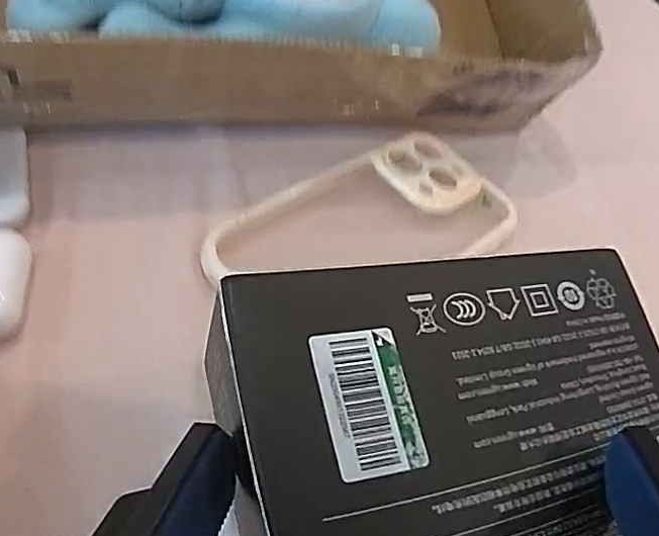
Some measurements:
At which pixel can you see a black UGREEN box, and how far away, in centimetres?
<471, 397>, 11.9 cm

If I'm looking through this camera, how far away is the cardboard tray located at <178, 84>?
Roughly 21.7 cm

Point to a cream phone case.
<360, 215>

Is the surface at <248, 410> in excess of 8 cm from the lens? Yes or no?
Yes

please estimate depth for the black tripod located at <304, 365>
No black tripod visible

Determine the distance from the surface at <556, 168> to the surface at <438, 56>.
Roughly 14.6 cm

